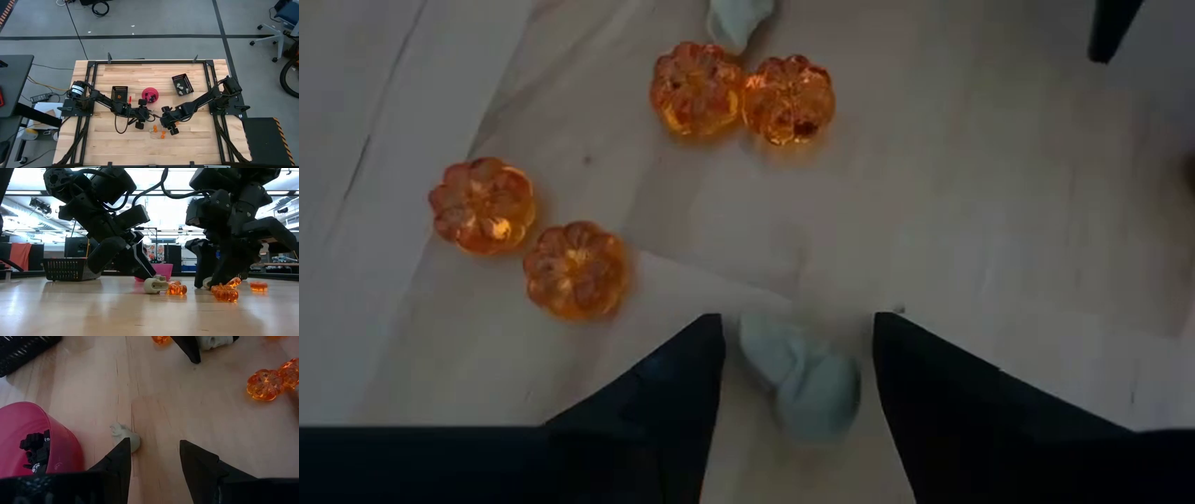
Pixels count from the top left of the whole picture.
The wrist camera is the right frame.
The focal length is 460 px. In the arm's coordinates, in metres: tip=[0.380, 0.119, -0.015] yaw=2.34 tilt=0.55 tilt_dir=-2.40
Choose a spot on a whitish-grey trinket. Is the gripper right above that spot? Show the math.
Whitish-grey trinket: at (799, 374)
Spot straight below the gripper: (796, 330)
Error right in the picture ~ -0.001 m
Error up in the picture ~ -0.010 m
Picture right, in the arm's axes = (cos(yaw), sin(yaw)) = (cos(2.34), sin(2.34)) = (-0.696, 0.718)
Picture up, in the arm's axes = (-sin(yaw), cos(yaw)) = (-0.718, -0.696)
Move = error right * picture right + error up * picture up = -0.001 * (-0.696, 0.718) + (-0.010) * (-0.718, -0.696) = (0.008, 0.006) m
Target = tip + move = (0.380, 0.119) + (0.008, 0.006) = (0.388, 0.125) m
Distance to move = sqrt(0.008**2 + 0.006**2) = 0.010 m
Lined up (within 0.02 m)? 0.010 < 0.02, so yes
